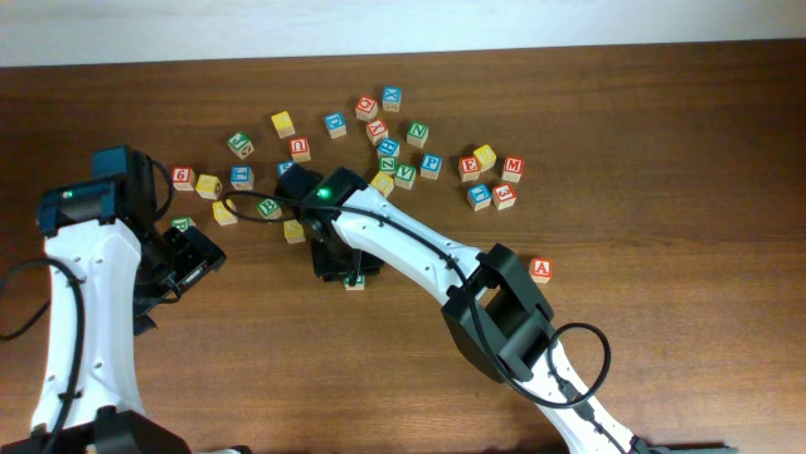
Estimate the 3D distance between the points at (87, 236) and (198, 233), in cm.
24.1
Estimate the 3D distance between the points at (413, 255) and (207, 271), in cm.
27.8
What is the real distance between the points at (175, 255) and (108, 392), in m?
0.27
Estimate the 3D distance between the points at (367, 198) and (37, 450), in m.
0.38
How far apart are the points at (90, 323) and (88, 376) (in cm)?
4.4
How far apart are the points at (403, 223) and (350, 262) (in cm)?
21.5
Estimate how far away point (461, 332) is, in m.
0.55
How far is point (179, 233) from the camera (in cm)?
70.2
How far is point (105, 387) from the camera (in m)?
0.42
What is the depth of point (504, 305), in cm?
59.1
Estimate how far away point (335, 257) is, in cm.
79.3
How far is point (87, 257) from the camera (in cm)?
47.9
